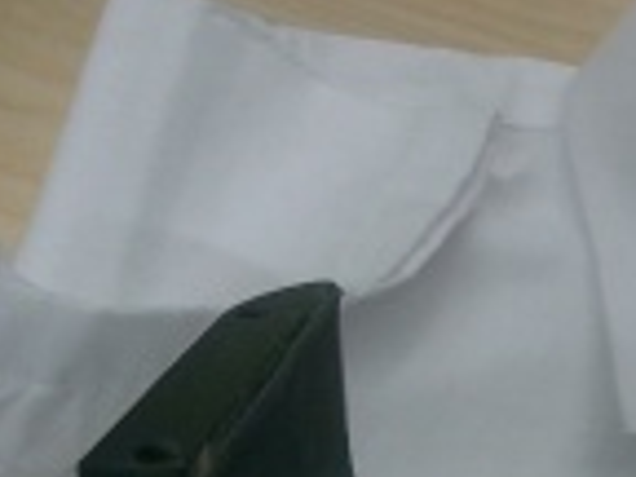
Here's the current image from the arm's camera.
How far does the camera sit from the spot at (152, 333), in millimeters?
roughly 158 mm
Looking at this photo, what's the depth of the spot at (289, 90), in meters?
roughly 0.239 m
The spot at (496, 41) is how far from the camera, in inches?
roughly 9.6 in
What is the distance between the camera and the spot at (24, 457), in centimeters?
roughly 17.0 cm
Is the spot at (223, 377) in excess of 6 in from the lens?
no
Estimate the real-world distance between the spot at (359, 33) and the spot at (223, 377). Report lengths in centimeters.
roughly 18.4 cm
